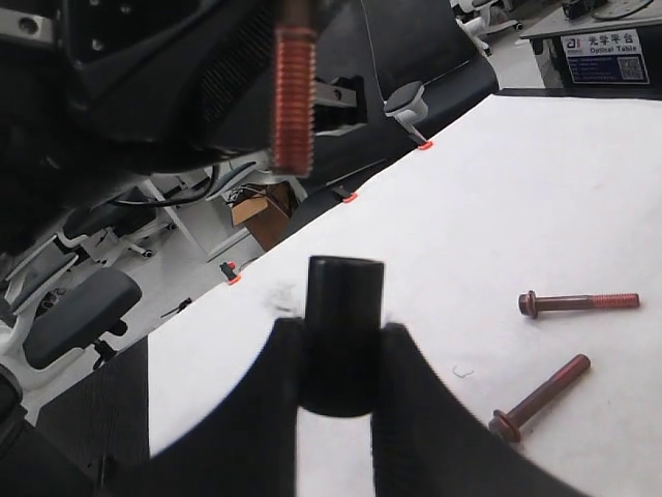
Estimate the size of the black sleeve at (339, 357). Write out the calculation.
Actual span ≈ 3.3 cm
Edges: (336, 416), (346, 257)
Span in the image = √((346 − 336)² + (416 − 257)²) = 159 px
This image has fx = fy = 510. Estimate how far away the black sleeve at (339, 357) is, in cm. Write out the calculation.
Depth = focal length × actual span ÷ span in the image = 510 × 3.3 ÷ 159 = 10.6 cm
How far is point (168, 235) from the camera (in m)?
3.689
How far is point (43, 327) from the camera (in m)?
1.744
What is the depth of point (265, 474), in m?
0.063
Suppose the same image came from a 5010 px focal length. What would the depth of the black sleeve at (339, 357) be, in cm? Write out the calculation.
Depth = focal length × actual span ÷ span in the image = 5010 × 3.3 ÷ 159 = 104.0 cm
